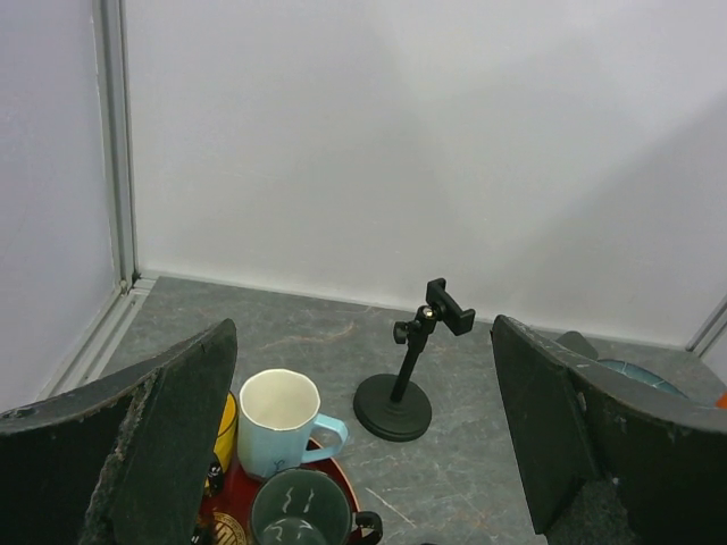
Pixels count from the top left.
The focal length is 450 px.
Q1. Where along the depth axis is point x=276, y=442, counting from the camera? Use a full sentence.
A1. Seen from the camera, point x=276, y=442 lies at a depth of 43.3 centimetres.

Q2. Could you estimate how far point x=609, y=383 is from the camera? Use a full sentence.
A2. The z-distance from the camera to point x=609, y=383 is 8.9 centimetres.

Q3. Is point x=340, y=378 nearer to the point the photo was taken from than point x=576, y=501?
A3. no

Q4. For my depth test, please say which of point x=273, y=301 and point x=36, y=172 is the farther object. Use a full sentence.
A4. In terms of distance to the camera, between point x=273, y=301 and point x=36, y=172 the larger belongs to point x=273, y=301.

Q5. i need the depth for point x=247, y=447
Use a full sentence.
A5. The camera's distance to point x=247, y=447 comes out to 45.1 centimetres.

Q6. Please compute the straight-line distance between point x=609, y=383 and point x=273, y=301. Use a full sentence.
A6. The real-world distance between point x=609, y=383 and point x=273, y=301 is approximately 72.3 centimetres.

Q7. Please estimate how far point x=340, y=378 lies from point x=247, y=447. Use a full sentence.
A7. The vector from point x=340, y=378 to point x=247, y=447 has a length of 22.5 centimetres.

